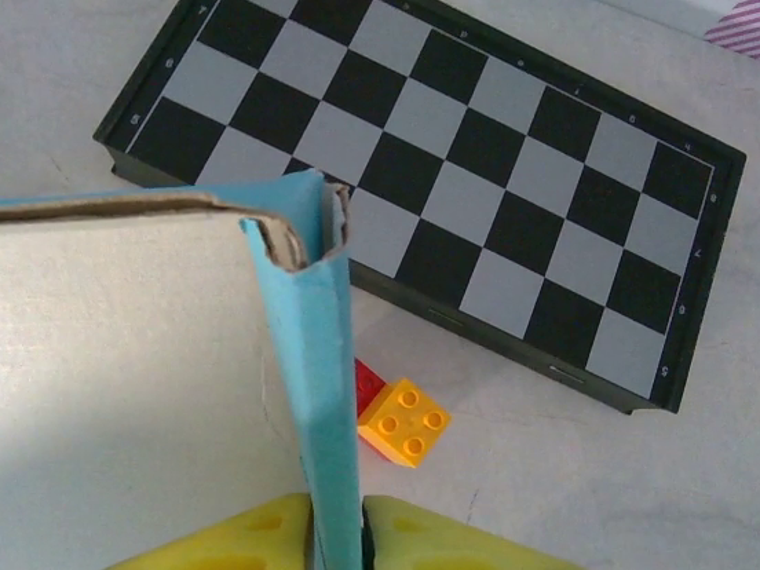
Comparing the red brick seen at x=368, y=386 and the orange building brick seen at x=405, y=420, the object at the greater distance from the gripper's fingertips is the red brick.
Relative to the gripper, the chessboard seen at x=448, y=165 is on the right.
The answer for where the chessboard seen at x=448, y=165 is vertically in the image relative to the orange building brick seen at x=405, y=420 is up.
